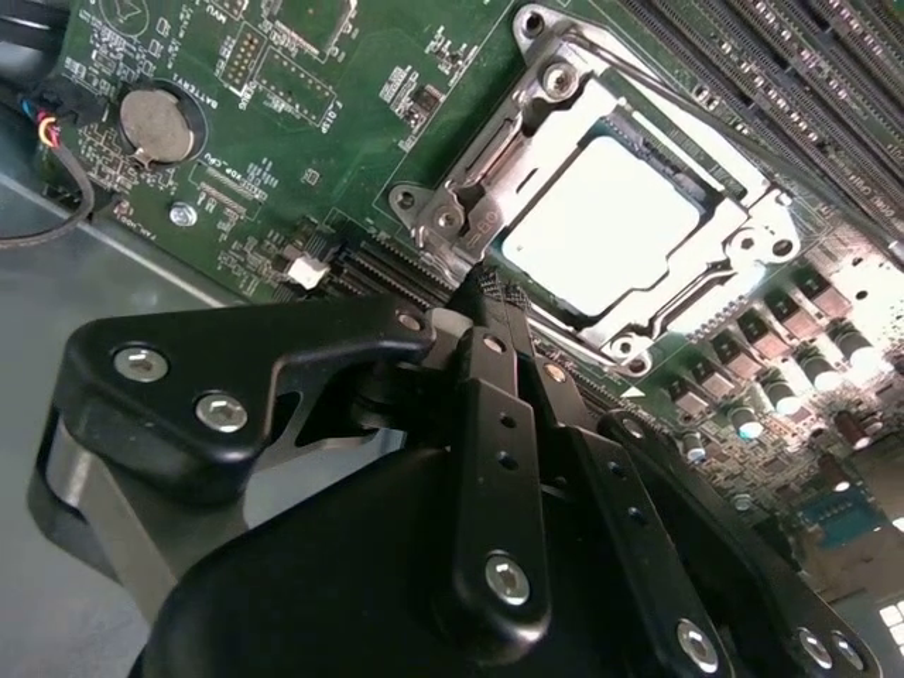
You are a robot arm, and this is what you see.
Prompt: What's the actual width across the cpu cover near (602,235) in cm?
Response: approximately 4.3 cm

